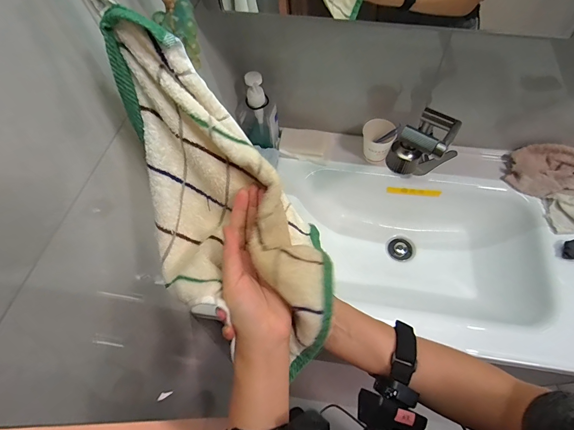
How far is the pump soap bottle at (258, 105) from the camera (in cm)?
72.4
